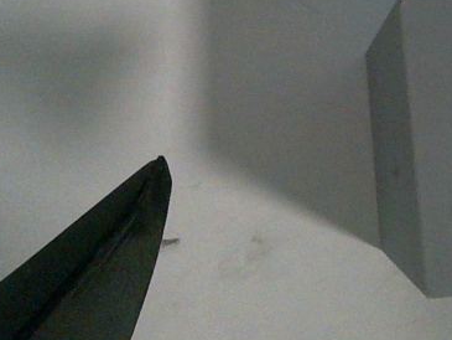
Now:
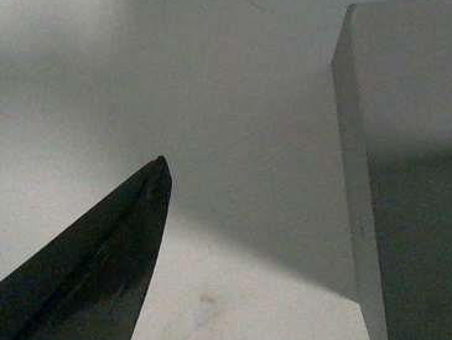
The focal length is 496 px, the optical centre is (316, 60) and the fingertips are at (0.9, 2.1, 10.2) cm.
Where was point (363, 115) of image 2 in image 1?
[407, 76]
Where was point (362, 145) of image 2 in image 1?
[401, 101]
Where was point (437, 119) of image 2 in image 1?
out of view
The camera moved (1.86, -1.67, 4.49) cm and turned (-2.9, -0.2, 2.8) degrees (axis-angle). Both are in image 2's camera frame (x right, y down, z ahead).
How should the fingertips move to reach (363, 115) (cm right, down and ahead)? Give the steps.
Match in image 1: (407, 76)
Lens distortion: small
Without the rotation = (407, 76) rotated by (2.9, 0.2, -2.8) degrees = (409, 46)
Disparity in y = 46 - 115 = -69 px
Pixels from centre = 46 - 60 = -14 px
Depth = (focal length · move down - pixels from centre · move ahead) / disparity = (496 · (-1.67) - (-14) · 4.49) / (-69) = (-828.32 - (-62.86)) / (-69) = -765.46 / (-69) = 11.1 cm
Right of the camera = (x - centre x) · depth / focal length = (363 - 316) · 11.1 / 496 = 1.1 cm
Down from the camera = (y - centre y) · depth / focal length = (115 - 60) · 11.1 / 496 = 1.2 cm
From the fingertips = (right, down, depth) - fingertips = (1.1, 1.2, 11.1) - (0.9, 2.1, 10.2) = (0.2, -0.9, 0.9) cm
Between the fingers? maybe
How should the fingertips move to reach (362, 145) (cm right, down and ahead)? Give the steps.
Match in image 1: (401, 101)
Lens distortion: small
Without the rotation = (401, 101) rotated by (2.9, 0.2, -2.8) degrees = (404, 72)
Disparity in y = 72 - 145 = -73 px
Pixels from centre = 72 - 60 = 12 px
Depth = (focal length · move down - pixels from centre · move ahead) / disparity = (496 · (-1.67) - 12 · 4.49) / (-73) = (-828.32 - 53.88) / (-73) = -882.2 / (-73) = 12.1 cm
Right of the camera = (x - centre x) · depth / focal length = (362 - 316) · 12.1 / 496 = 1.1 cm
Down from the camera = (y - centre y) · depth / focal length = (145 - 60) · 12.1 / 496 = 2.1 cm
From the fingertips = (right, down, depth) - fingertips = (1.1, 2.1, 12.1) - (0.9, 2.1, 10.2) = (0.2, 0.0, 1.9) cm
Between the fingers? no
